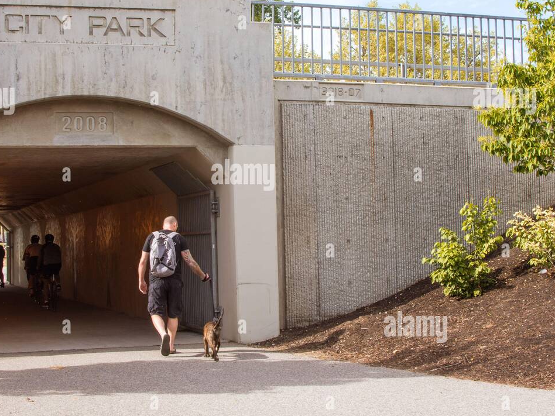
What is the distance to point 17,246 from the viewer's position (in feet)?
111

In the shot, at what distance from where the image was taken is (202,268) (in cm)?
1293

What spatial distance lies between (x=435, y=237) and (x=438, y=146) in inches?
59.6

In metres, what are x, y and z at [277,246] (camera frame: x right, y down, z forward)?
(0.00, 0.59, 12.30)

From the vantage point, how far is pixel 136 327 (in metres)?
14.8

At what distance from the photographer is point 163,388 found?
7987mm

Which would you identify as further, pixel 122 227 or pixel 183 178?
pixel 122 227

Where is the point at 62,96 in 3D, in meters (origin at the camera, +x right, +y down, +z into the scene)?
(-3.00, -1.56, 11.08)

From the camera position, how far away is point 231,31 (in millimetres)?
11932

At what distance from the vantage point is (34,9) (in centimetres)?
1116

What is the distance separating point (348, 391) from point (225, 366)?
2175 mm

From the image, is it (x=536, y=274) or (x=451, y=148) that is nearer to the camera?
(x=536, y=274)

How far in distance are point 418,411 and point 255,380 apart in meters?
2.29

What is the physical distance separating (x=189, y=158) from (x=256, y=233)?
168cm

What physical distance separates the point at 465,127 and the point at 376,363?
550 cm

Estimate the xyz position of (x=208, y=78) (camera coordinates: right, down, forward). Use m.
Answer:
(-1.02, -1.91, 11.77)

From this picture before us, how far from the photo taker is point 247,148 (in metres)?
12.0

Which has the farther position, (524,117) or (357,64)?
(357,64)

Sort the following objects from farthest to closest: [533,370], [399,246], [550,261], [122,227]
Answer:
[122,227] → [399,246] → [550,261] → [533,370]

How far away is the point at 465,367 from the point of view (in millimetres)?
8708

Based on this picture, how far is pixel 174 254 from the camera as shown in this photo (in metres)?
10.4

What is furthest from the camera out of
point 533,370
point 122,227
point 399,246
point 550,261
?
point 122,227

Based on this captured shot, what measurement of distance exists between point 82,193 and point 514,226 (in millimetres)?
12030
